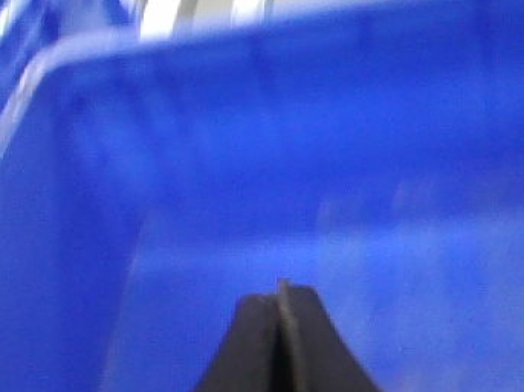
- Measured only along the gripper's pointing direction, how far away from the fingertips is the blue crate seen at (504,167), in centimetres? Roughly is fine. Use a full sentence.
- The forward distance from the fingertips along the gripper's axis to the blue crate seen at (504,167) is 37cm.
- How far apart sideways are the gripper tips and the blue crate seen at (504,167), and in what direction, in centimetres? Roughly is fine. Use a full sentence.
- With respect to the gripper tips, the lateral displacement of the blue crate seen at (504,167) is 16cm to the right.
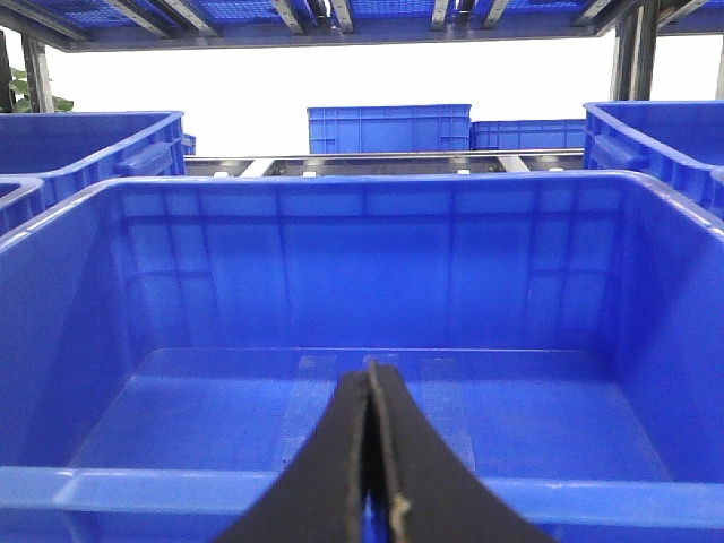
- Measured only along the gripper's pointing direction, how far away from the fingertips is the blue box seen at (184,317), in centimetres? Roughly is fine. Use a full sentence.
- The forward distance from the fingertips along the gripper's axis to the blue box seen at (184,317) is 34cm.
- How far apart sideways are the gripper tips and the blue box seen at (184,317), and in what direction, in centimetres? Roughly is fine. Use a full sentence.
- With respect to the gripper tips, the lateral displacement of the blue box seen at (184,317) is 15cm to the left.
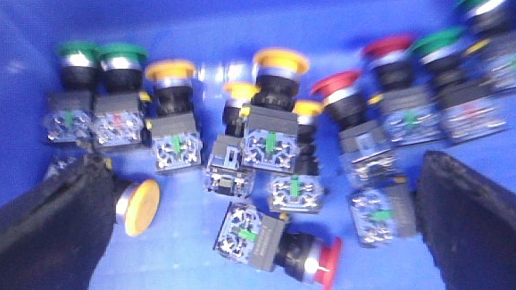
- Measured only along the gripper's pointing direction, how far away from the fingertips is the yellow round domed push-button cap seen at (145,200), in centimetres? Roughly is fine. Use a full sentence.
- The forward distance from the fingertips along the gripper's axis to the yellow round domed push-button cap seen at (145,200) is 15cm.
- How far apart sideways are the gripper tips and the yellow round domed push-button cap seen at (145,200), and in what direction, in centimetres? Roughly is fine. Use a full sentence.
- With respect to the gripper tips, the lateral displacement of the yellow round domed push-button cap seen at (145,200) is 7cm to the left.
